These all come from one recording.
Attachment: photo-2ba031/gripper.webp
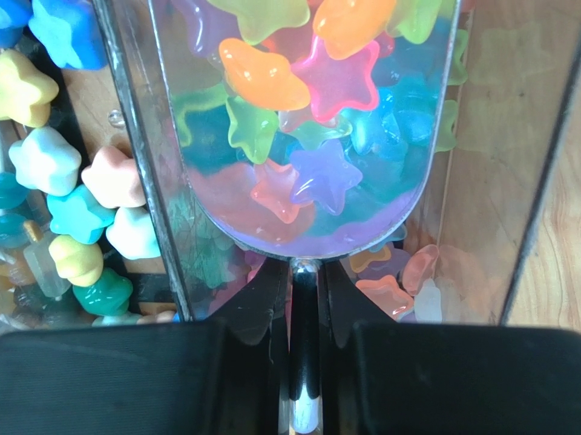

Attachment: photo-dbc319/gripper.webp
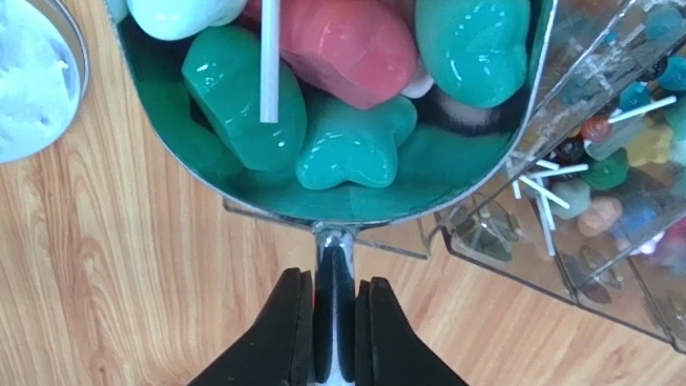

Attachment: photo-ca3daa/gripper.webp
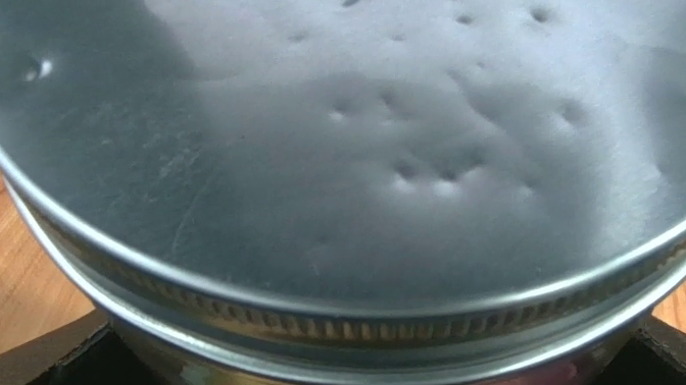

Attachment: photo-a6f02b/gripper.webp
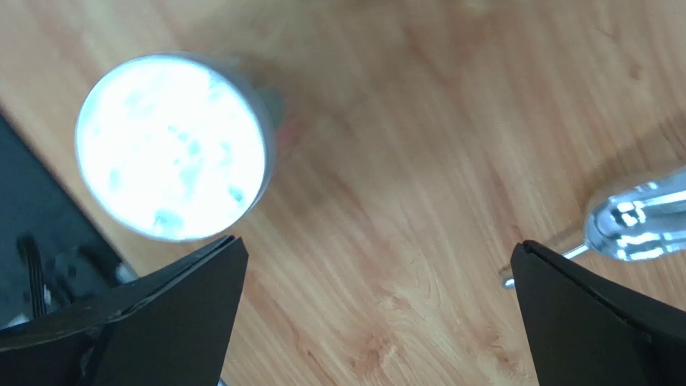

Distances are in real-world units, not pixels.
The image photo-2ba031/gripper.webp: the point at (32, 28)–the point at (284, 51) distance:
3.1 in
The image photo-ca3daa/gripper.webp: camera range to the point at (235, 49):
2.4 in
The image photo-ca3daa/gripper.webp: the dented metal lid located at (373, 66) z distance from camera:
2.4 in
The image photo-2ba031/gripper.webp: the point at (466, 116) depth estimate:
4.7 in
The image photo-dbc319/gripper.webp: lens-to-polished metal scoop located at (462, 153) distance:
4.6 in
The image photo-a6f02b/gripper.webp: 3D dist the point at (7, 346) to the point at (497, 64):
11.3 in
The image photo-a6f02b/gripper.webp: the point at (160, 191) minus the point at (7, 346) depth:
5.6 in
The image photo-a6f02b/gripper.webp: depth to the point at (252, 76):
11.8 in
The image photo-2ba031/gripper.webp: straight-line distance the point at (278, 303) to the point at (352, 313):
0.7 in
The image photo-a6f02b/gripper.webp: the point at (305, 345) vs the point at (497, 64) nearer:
the point at (497, 64)
